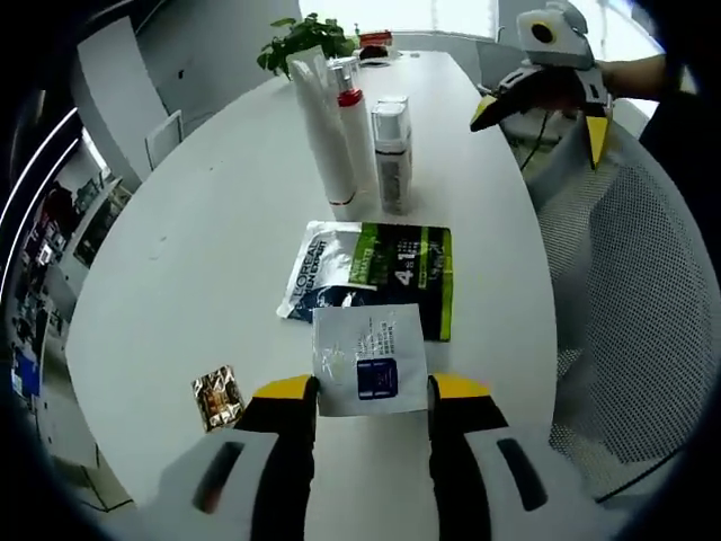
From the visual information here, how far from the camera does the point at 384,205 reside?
0.261 metres

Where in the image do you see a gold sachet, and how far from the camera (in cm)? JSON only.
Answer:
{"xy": [217, 397], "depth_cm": 18.1}

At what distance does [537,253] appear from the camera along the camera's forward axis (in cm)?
21.5

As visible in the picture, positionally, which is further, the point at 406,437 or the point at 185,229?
the point at 185,229

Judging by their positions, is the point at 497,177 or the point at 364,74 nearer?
the point at 497,177

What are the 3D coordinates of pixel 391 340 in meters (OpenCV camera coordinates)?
(0.014, 0.039, 0.126)

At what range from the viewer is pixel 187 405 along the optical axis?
17.6 cm

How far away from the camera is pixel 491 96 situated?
0.600 feet

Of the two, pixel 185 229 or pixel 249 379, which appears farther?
pixel 185 229

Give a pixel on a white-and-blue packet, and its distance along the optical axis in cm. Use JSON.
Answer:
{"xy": [370, 352], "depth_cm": 12.2}

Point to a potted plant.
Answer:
(302, 40)

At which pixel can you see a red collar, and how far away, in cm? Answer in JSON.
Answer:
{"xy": [350, 98], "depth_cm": 18.9}

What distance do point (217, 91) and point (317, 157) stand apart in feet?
10.131

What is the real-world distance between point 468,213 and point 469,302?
0.368 feet

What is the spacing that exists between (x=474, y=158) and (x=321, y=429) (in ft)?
1.295

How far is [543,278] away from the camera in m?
0.199

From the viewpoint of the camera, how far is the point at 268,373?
192 millimetres

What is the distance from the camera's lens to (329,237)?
0.258 m

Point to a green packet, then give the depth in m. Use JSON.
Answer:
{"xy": [403, 271], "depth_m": 0.223}

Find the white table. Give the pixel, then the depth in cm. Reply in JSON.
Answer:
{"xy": [192, 258], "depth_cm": 28.5}

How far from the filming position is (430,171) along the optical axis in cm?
30.1

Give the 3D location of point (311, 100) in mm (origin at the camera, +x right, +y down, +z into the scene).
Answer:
(-40, -125, 141)

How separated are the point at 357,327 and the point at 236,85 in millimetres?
3059
